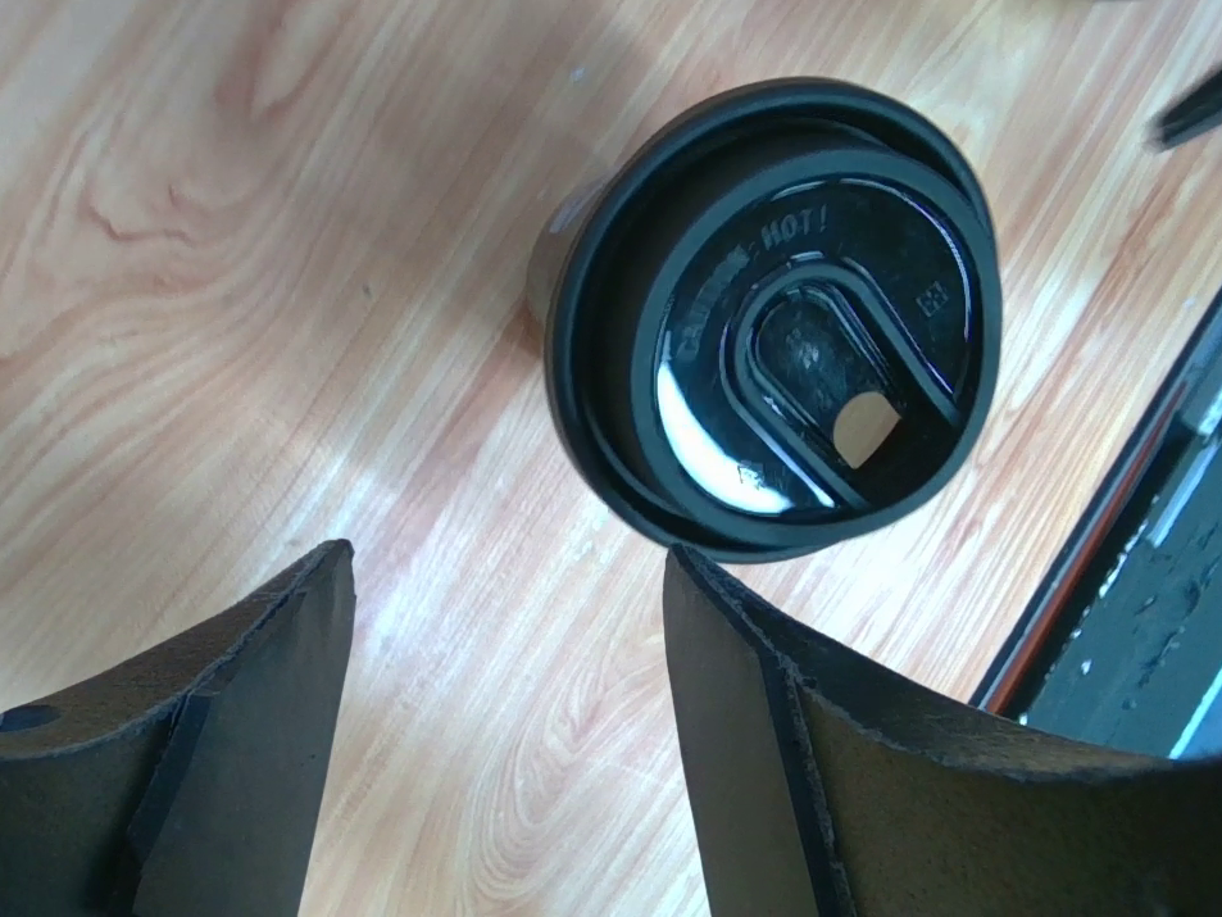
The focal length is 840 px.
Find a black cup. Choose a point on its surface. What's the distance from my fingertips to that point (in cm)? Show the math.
Where the fingertips would meet: at (507, 569), depth ≈ 14.9 cm
Black cup: at (764, 280), depth ≈ 13.8 cm
Forward = object depth − fingertip depth = 13.8 − 14.9 = -1.1 cm
Right of the fingertips ≈ 4.3 cm
Down from the fingertips ≈ -4.9 cm
Straight-line distance = √(forward² + right² + down²) = √((-1.1)² + 4.3² + (-4.9)²) = 6.6 cm
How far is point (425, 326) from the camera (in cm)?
22.7
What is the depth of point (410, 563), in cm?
24.0
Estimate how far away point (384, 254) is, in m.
0.219
